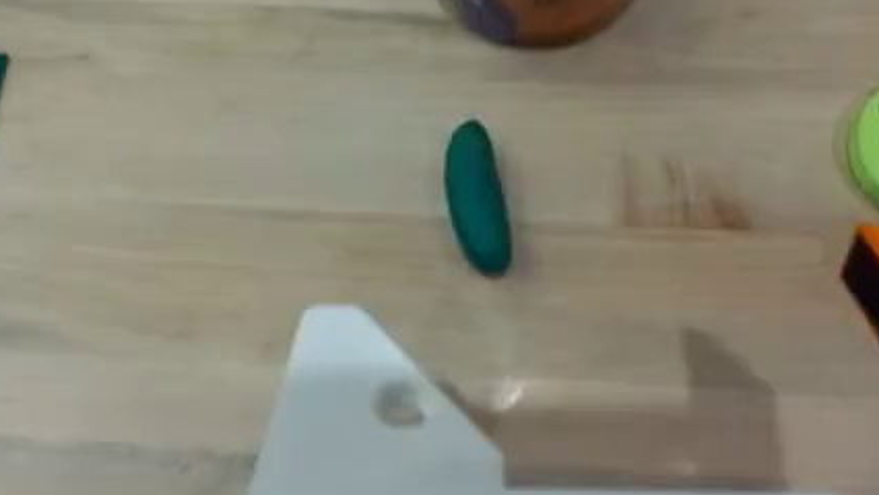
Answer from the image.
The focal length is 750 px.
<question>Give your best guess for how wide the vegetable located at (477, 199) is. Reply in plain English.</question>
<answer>The vegetable located at (477, 199) is approximately 33 millimetres in width.</answer>
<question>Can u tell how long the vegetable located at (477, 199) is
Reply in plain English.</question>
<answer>The object referred to as the vegetable located at (477, 199) is roughly 90 millimetres long.</answer>
